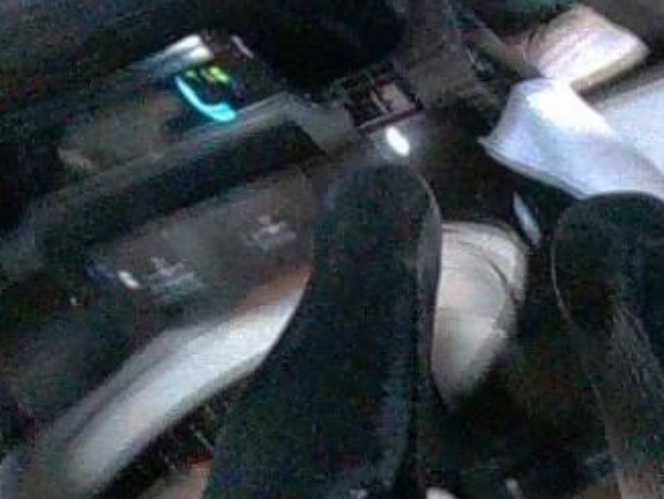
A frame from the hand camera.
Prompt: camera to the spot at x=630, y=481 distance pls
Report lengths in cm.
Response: 8.1 centimetres from the camera.

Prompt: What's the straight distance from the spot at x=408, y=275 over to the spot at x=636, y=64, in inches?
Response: It comes to 32.3 inches.

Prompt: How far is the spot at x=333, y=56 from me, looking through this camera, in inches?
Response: Roughly 23.1 inches from the viewpoint.

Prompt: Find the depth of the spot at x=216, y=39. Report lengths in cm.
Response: It's 58.6 centimetres away.

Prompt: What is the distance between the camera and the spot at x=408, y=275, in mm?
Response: About 78 millimetres from the camera.

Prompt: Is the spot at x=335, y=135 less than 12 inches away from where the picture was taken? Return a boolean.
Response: false

